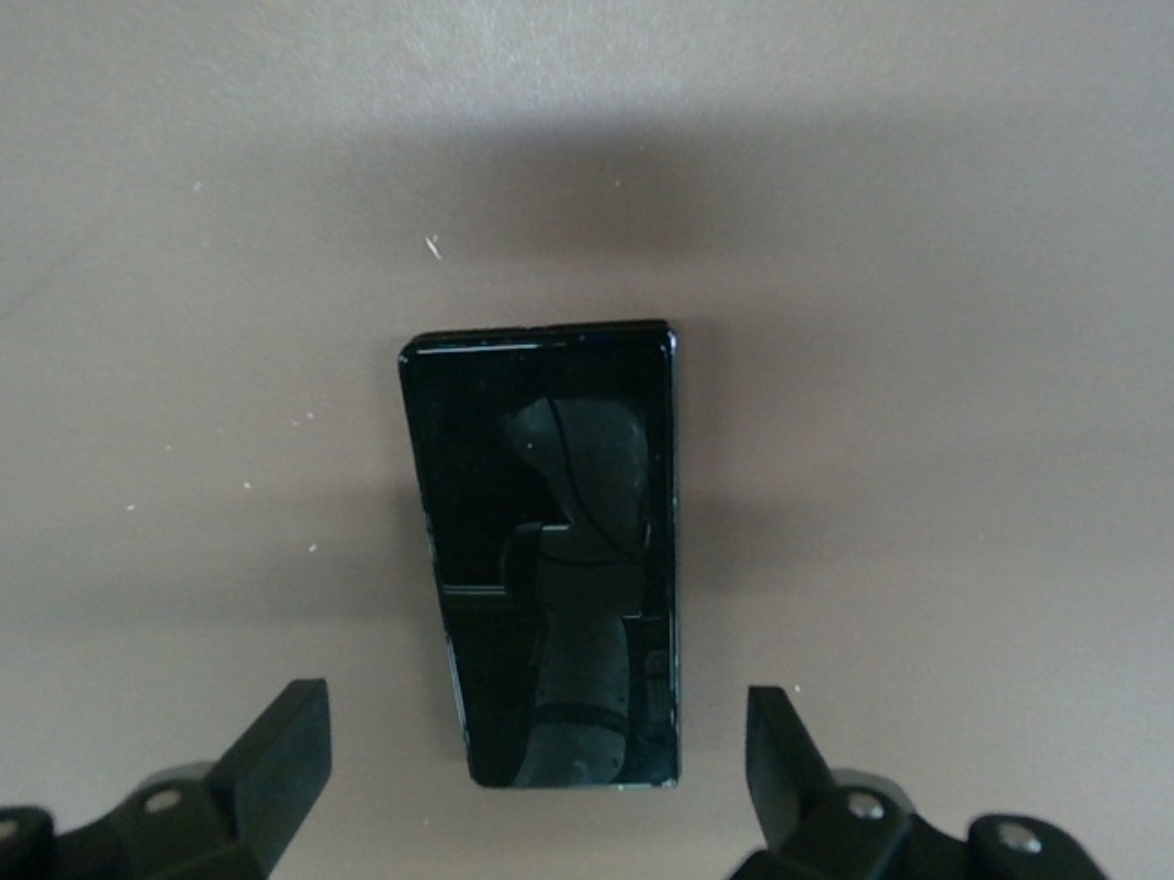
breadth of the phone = 2.7 inches
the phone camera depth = 7.4 inches
